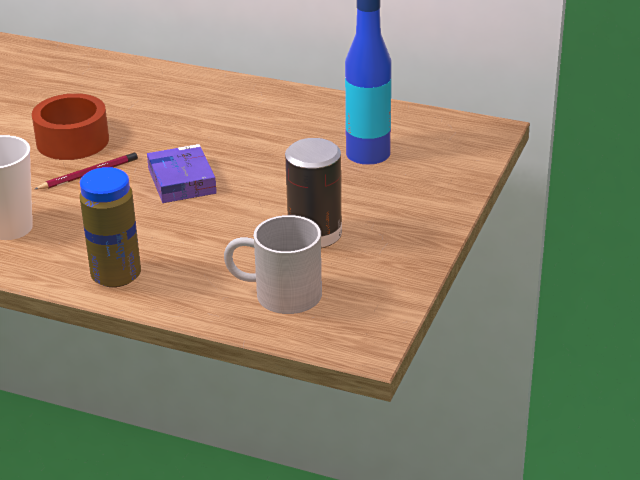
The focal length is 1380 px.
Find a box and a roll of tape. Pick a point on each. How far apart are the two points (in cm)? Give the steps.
Box: pixel (181, 173), depth ~ 176.9 cm
Roll of tape: pixel (70, 126), depth ~ 183.0 cm
Gap across the image ~ 16.7 cm
Depth gap = 183.0 - 176.9 = 6.1 cm
Total distance = sqrt(gap across the image**2 + depth gap**2) = sqrt(16.7**2 + 6.1**2) = 17.8 cm
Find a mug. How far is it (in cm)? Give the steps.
Pixel: (283, 270)
Edge pixels: (226, 266), (320, 263)
Span in pixels = sqrt((320 - 226)**2 + (266 - 263)**2) = 94 px
True span ~ 11.2 cm
Depth = focal length * true span / span in pixels = 1380 * 11.2 / 94 = 164.4 cm
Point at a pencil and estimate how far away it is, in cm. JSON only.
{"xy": [81, 172], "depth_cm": 180.8}
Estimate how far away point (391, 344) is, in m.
1.515
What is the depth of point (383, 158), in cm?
183.1
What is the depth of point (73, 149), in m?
1.844
